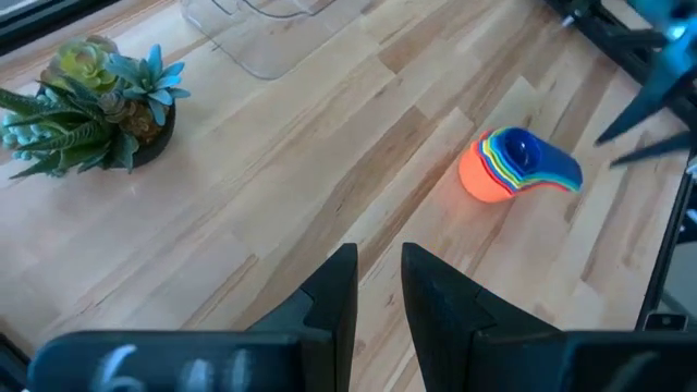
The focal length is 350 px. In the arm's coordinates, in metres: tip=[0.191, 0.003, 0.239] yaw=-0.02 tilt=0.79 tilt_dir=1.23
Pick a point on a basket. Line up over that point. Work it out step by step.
Basket: at (256, 34)
Spot straight below the gripper: (281, 315)
Error right in the image ≈ -0.057 m
Error up in the image ≈ 0.327 m
Image right, in the arm's axes = (cos(yaw), sin(yaw)) = (cos(-0.02), sin(-0.02)) = (1.000, -0.020)
Image up, in the arm's axes = (-sin(yaw), cos(yaw)) = (0.020, 1.000)
Move = error right × image right + error up × image up = -0.057 × (1.000, -0.020) + 0.327 × (0.020, 1.000) = (-0.050, 0.328) m
Target = tip + move = (0.191, 0.003) + (-0.050, 0.328) = (0.141, 0.331) m
Distance to move = √((-0.050)² + 0.328²) = 0.332 m
Lined up already (within 0.02 m)? 0.332 ≥ 0.02, so no
